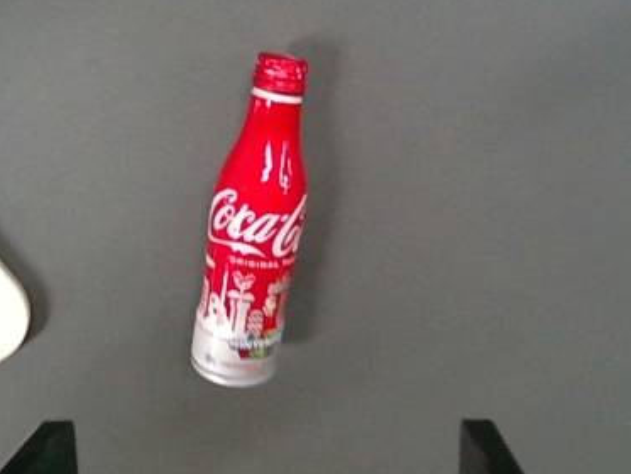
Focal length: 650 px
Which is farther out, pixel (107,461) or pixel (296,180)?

The farther one is pixel (107,461).

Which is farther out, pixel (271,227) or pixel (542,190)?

The farther one is pixel (542,190).

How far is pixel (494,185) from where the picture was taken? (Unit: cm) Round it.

Estimated at 39 cm.

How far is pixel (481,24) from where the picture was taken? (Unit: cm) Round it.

Its depth is about 35 cm.

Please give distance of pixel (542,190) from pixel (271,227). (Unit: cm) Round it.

They're about 17 cm apart.

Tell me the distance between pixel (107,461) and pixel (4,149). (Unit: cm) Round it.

It's about 22 cm.

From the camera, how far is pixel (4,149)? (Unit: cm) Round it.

The camera is 37 cm from pixel (4,149).

